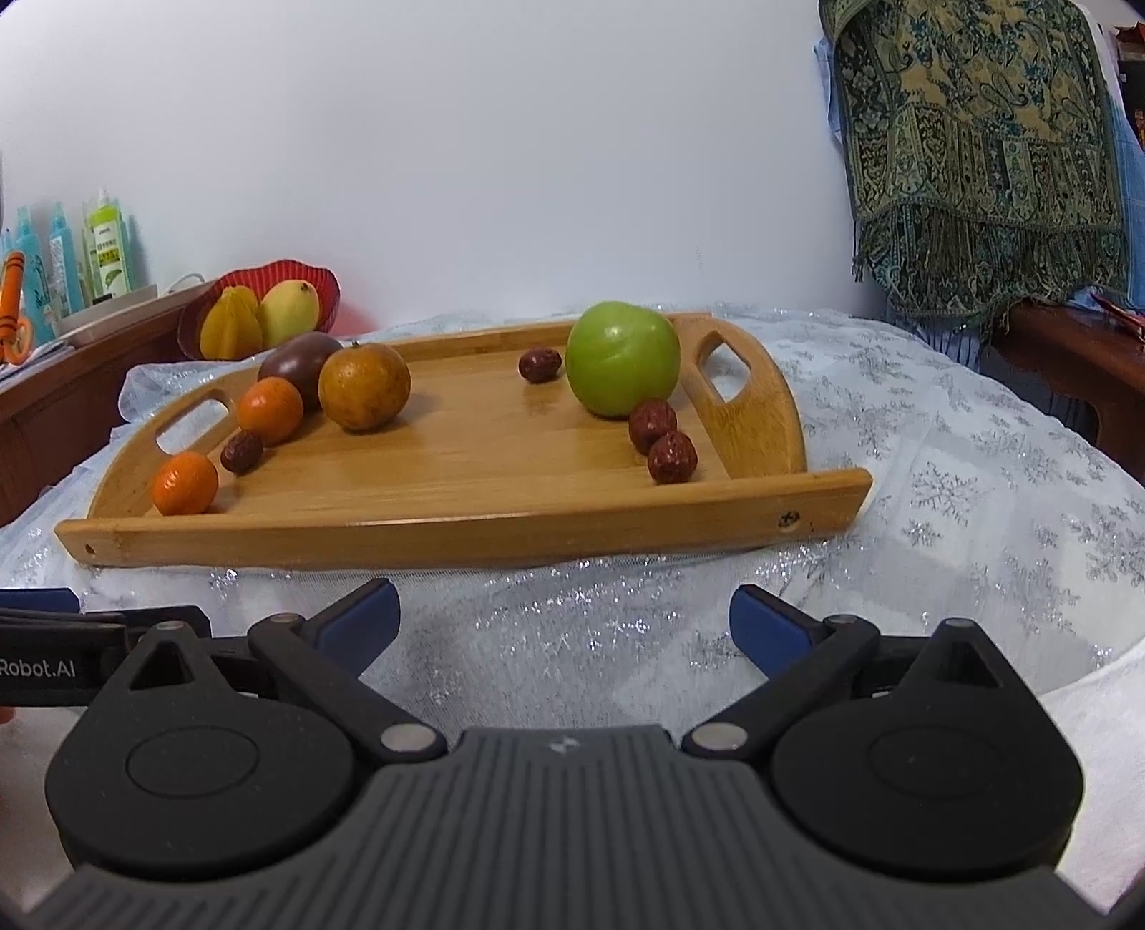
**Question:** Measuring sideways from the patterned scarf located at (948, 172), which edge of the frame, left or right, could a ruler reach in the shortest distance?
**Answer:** Right

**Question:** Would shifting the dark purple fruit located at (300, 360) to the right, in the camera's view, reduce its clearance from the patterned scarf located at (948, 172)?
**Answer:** Yes

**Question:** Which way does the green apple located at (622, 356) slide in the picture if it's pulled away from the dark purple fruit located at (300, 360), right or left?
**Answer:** Right

